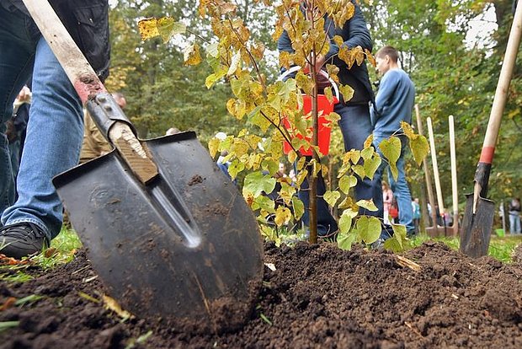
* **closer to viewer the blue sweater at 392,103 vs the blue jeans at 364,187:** the blue jeans
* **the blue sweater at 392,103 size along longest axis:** 0.6 metres
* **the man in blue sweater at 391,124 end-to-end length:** 1.6 metres
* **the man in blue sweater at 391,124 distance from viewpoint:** 4.7 metres
